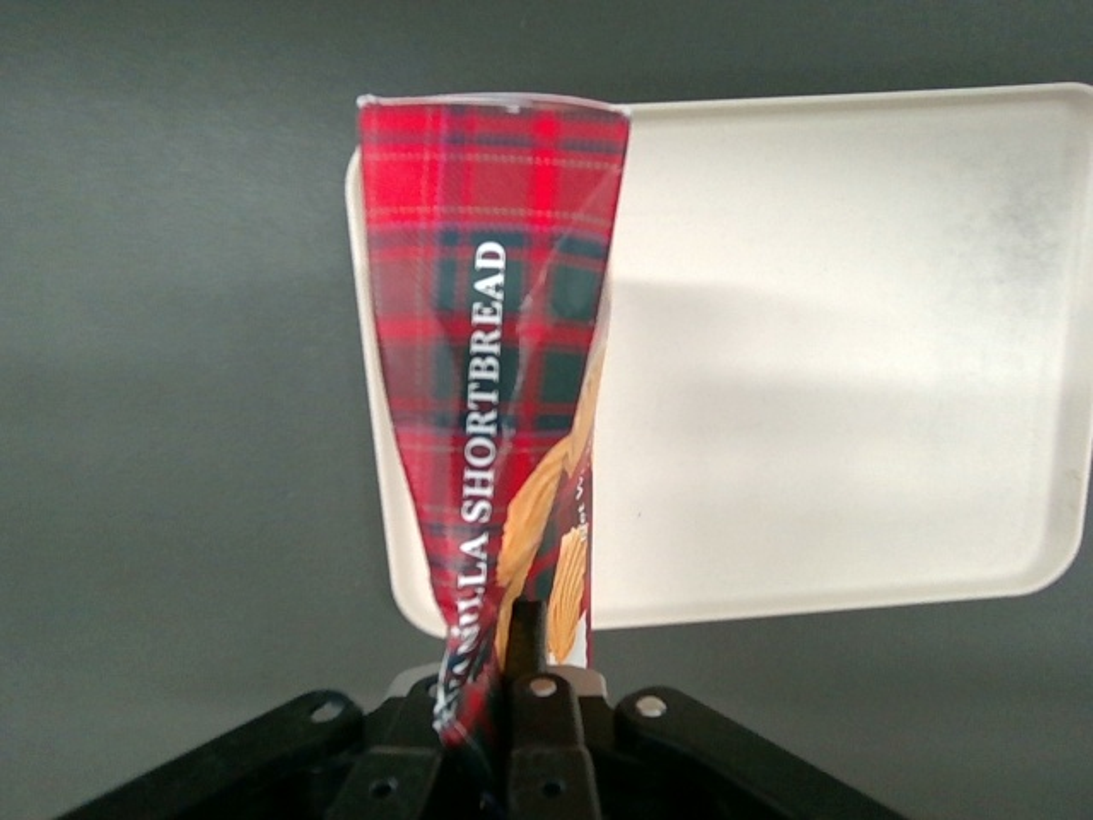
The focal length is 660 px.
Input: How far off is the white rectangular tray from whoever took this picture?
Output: About 13.6in.
